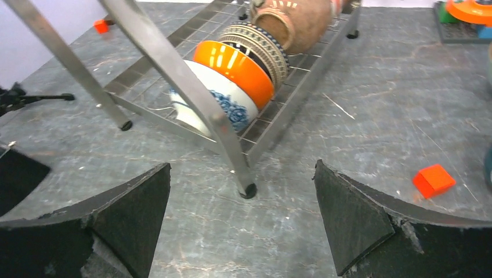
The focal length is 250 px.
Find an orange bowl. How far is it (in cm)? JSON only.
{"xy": [216, 55], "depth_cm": 28.0}
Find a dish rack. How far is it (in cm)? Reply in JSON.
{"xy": [144, 32], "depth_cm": 16.6}
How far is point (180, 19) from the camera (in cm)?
65.8
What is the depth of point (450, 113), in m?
0.34
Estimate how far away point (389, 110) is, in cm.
36.7
